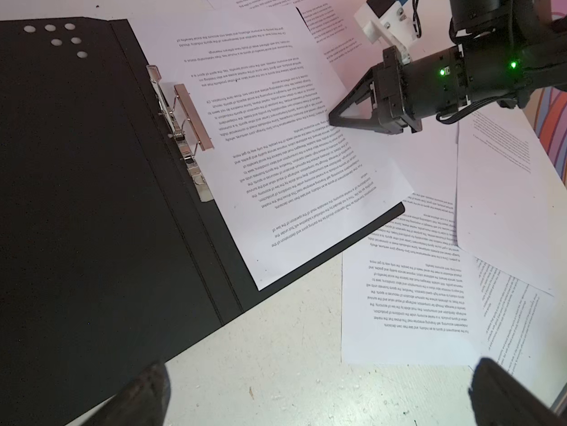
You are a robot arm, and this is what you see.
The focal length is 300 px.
Input: How far left/right must the TCP travel to sit in line with the metal clip @ (178,130)? Spell it out.
Output: left thirteen centimetres
Input: I need the approach-axis distance from the fingertips to the folder @ (21,176). Spell it out.
Output: sixteen centimetres
Input: If the gripper were to line up with the folder @ (21,176), would it shift left or right?
Output: left
Input: Tell me how far into the scene the metal clip @ (178,130) sits, measured from the camera. Spell it out.
Output: thirty centimetres
